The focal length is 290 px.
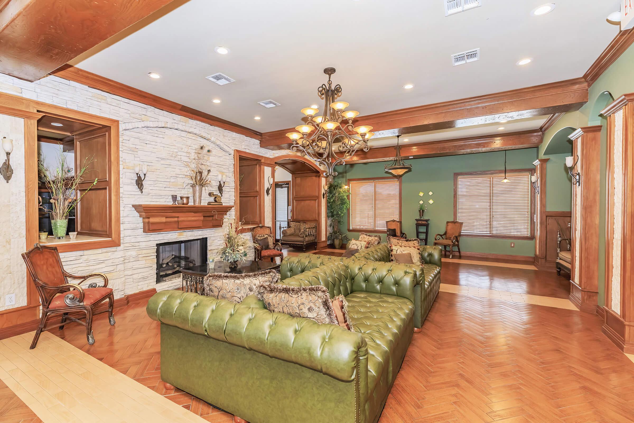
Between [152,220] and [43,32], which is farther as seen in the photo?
[152,220]

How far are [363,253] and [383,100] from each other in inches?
97.3

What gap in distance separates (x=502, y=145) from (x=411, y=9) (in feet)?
19.2

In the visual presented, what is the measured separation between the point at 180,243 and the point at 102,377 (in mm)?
2877

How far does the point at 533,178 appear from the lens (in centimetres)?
712

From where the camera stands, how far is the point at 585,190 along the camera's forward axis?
402 centimetres

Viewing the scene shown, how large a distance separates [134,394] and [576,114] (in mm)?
6542

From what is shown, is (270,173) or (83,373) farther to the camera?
(270,173)

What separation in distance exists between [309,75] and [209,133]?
2.67m

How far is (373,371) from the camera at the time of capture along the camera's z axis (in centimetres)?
179

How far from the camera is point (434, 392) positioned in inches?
89.2

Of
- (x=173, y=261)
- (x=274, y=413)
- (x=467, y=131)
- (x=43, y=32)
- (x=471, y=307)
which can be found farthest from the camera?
(x=467, y=131)

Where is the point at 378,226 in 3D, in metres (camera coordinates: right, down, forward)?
(2.13, 0.50, 9.88)

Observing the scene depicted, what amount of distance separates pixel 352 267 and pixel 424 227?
617 cm

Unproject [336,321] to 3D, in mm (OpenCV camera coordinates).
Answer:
(133, 732, 1920)

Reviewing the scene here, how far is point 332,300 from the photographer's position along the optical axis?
80.9 inches

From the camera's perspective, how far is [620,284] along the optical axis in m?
3.04

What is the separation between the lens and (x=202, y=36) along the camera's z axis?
9.50ft

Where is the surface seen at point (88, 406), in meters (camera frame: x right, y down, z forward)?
(-1.68, 1.43, 2.12)

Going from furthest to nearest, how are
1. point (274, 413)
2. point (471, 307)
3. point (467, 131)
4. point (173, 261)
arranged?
point (467, 131)
point (173, 261)
point (471, 307)
point (274, 413)

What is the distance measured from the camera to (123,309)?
4.05m

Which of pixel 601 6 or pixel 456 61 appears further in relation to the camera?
pixel 456 61

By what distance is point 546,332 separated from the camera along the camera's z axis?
335cm
